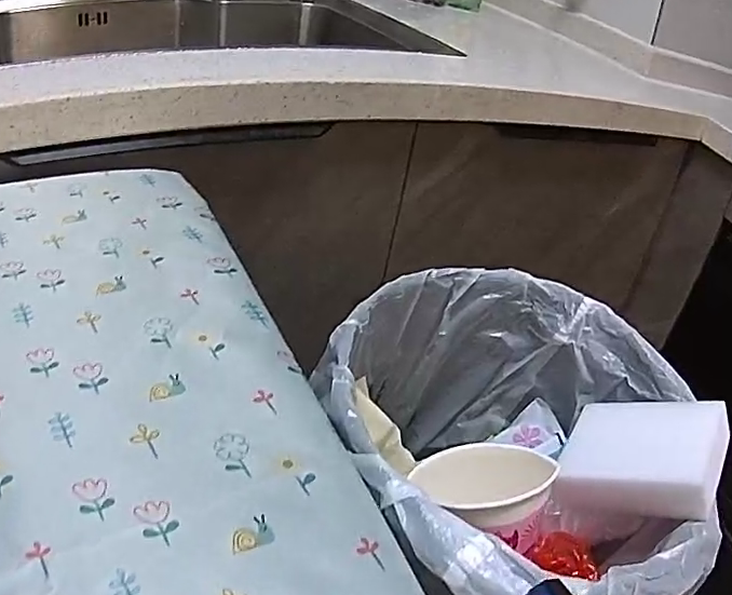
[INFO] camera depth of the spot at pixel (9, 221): 43.0 cm.
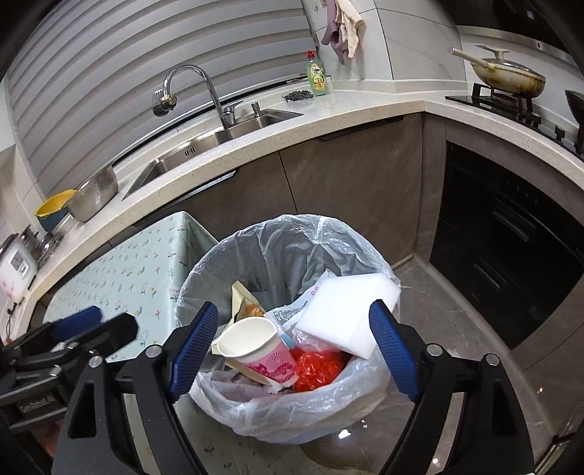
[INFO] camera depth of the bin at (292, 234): 32.1 cm.
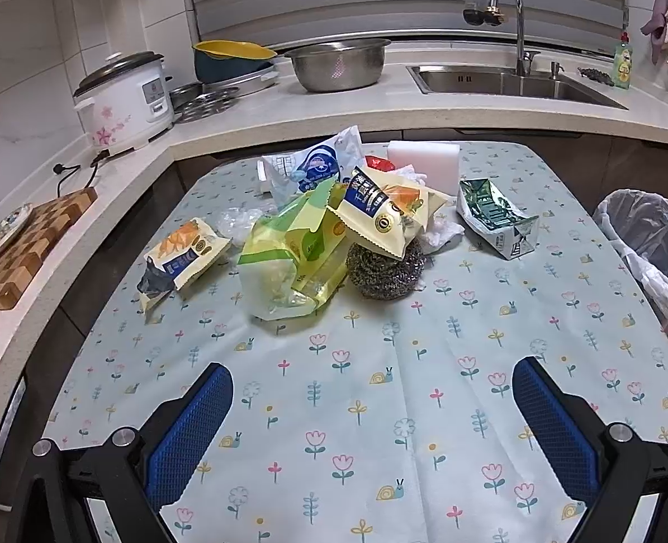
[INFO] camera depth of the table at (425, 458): 21.6 cm.
